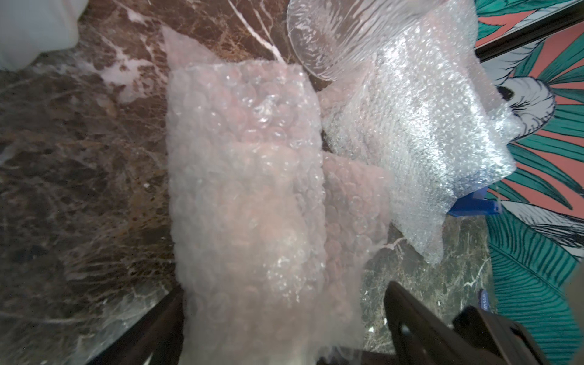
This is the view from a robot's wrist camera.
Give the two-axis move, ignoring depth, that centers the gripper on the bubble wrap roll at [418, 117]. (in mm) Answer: Right by 184mm, up by 29mm
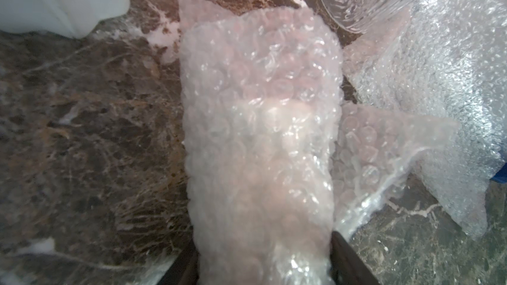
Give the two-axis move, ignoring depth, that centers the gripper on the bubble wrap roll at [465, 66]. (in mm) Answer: Right by 243mm, up by 41mm
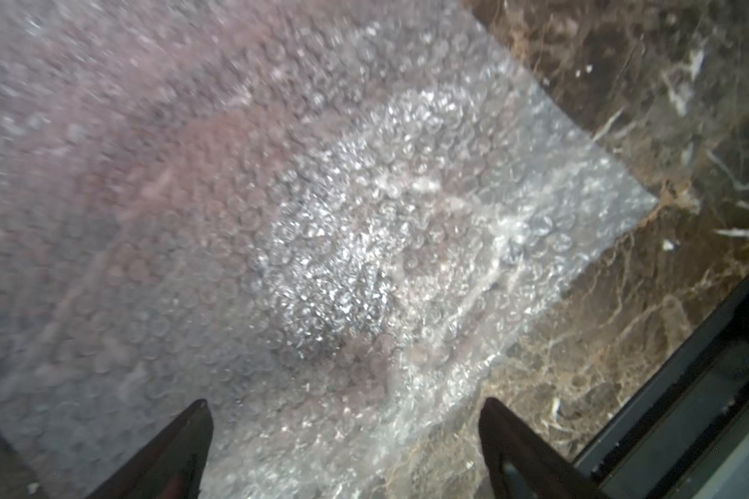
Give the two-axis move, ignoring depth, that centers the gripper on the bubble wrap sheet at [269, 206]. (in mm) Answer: Left by 39mm, up by 38mm
